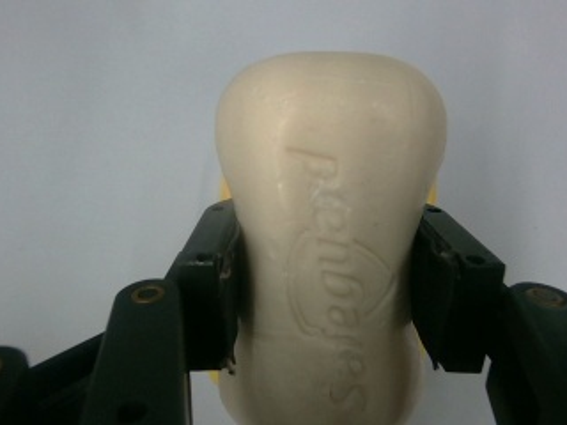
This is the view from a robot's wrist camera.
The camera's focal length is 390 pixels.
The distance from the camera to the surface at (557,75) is 21.3 cm.
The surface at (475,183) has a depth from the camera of 20.6 cm.
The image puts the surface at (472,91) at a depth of 21.0 cm.
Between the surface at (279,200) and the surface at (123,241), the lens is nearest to the surface at (279,200).
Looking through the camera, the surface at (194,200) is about 19.6 cm away.
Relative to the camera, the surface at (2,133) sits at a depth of 19.4 cm.
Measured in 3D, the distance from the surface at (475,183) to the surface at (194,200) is 14.9 cm.
